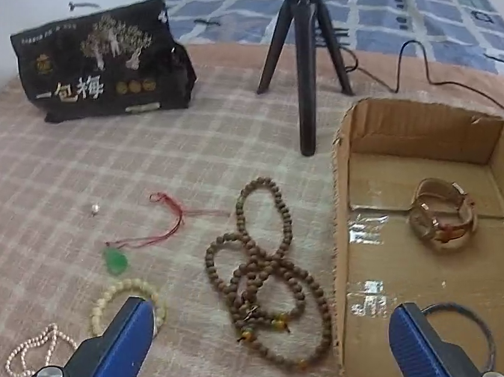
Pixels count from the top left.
The wooden bead mala @ (249, 315) width?
a) 0.029 m b) 0.060 m
b
Hey, which is nearer the camera, the wooden bead mala @ (249, 315) or the green pendant @ (115, 261)?
a) the green pendant b) the wooden bead mala
b
